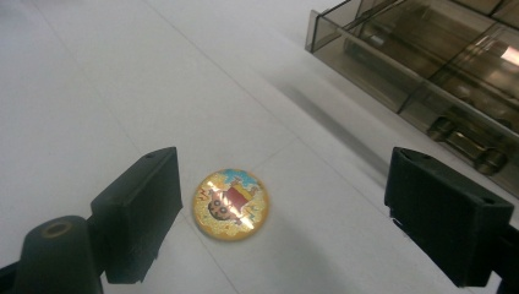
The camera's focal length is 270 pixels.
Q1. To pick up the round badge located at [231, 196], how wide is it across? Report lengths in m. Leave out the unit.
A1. 0.04

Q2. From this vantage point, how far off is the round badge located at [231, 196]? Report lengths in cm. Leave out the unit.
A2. 16

